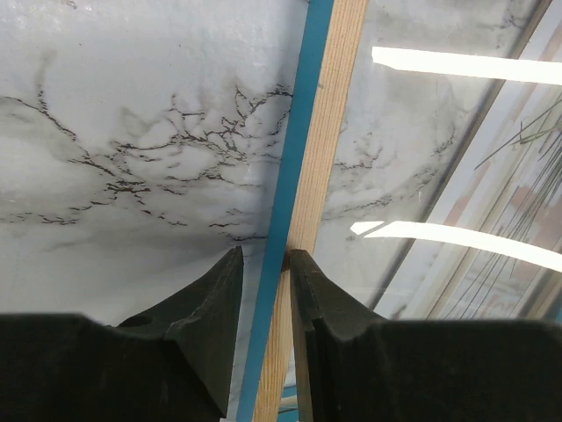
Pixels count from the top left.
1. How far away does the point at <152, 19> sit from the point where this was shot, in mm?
Roughly 114 mm.
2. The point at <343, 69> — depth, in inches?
5.6 in from the camera.
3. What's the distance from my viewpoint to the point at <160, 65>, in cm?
Maybe 12.0 cm.
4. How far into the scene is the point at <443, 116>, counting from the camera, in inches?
Its depth is about 7.3 in.
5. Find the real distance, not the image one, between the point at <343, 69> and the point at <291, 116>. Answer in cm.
About 2.9 cm.
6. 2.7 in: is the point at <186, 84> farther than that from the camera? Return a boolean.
True
